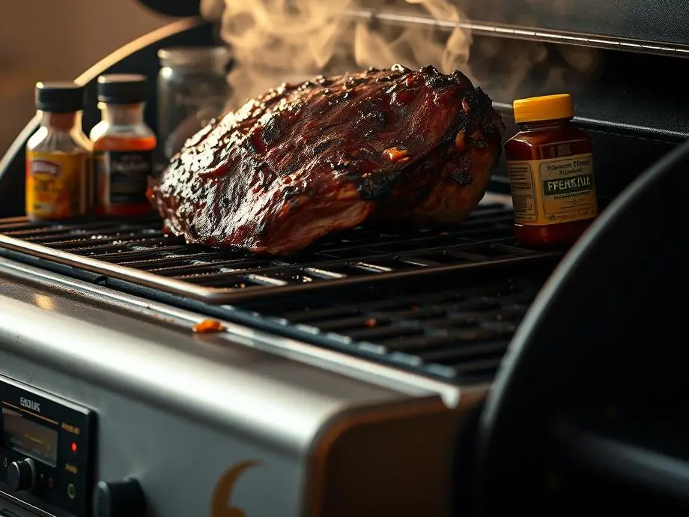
> Quick check: width of the glass spice jar at (550, 173)? [m]
0.06 meters.
> From the camera, how far is the clear glass jar at (189, 94)? [m]
1.71 meters.
> What's the actual width across the clear glass jar at (189, 94)? [m]
0.06 meters.
> Please estimate the real-world length of the yellow bottle cap, taking its longest visible dimension. [m]
0.04 meters.
> What's the biggest dimension of the black jar lid at (58, 97)? [m]
0.04 meters.
> Length of the glass spice jar at (550, 173) (longest side)? [m]
0.10 meters.
